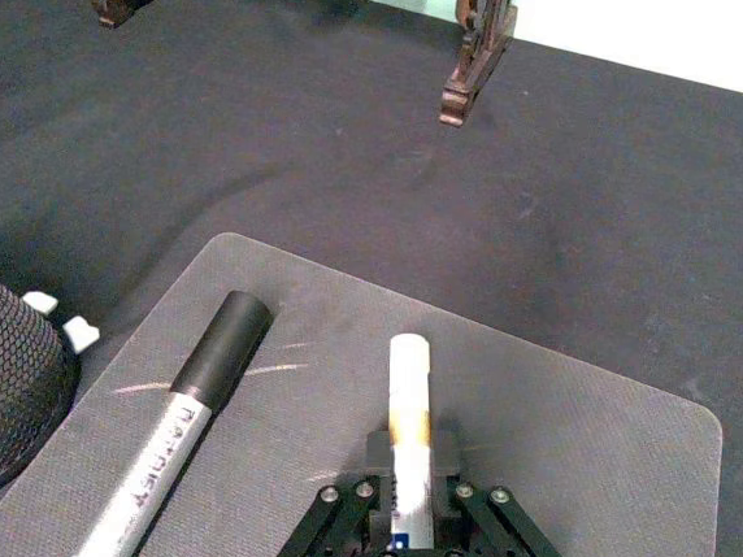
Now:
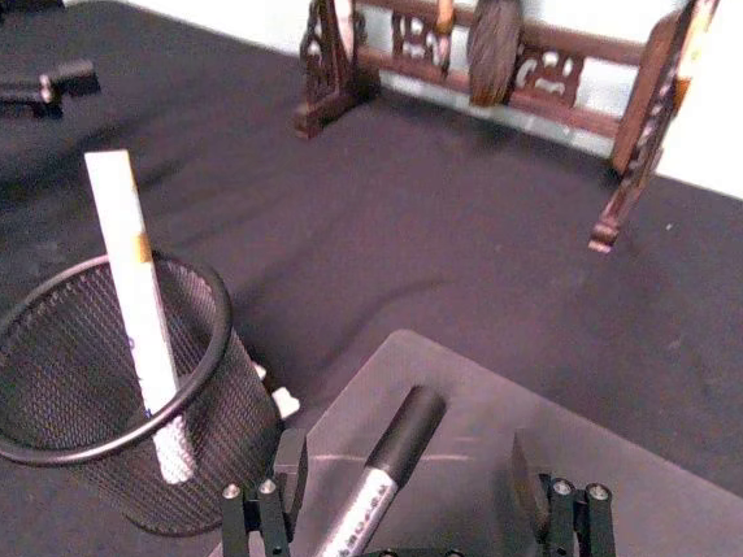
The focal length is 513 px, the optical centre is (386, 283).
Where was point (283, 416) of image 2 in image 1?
[78, 349]
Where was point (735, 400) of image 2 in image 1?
[588, 266]
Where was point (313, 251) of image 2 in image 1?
[119, 155]
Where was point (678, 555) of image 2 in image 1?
[525, 433]
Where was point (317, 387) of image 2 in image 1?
[123, 311]
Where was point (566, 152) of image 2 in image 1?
[420, 21]
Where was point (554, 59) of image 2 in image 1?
out of view
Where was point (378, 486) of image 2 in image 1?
[183, 413]
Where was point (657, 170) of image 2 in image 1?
[514, 33]
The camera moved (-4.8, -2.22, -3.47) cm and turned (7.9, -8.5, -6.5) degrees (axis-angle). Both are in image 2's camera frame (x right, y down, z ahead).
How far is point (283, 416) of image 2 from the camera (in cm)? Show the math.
In image 1: (78, 349)
Lens distortion: small
Corrected for the turn = (78, 349) rotated by (-7.9, 8.5, 6.5) degrees = (159, 385)
Disparity in x = 159 - 283 = -124 px
Pixels from centre = 159 - 386 = -227 px
Depth = (focal length * move right - pixels from centre * move ahead) / disparity = (513 * (-4.8) - (-227) * (-3.47)) / (-124) = (-2462.4 - 787.69) / (-124) = -3250.09 / (-124) = 26.2 cm
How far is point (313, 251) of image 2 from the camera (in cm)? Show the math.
In image 1: (119, 155)
Lens distortion: small
Corrected for the turn = (119, 155) rotated by (-7.9, 8.5, 6.5) degrees = (226, 211)
Disparity in x = 226 - 313 = -87 px
Pixels from centre = 226 - 386 = -160 px
Depth = (focal length * move right - pixels from centre * move ahead) / disparity = (513 * (-4.8) - (-160) * (-3.47)) / (-87) = (-2462.4 - 555.2) / (-87) = -3017.6 / (-87) = 34.7 cm
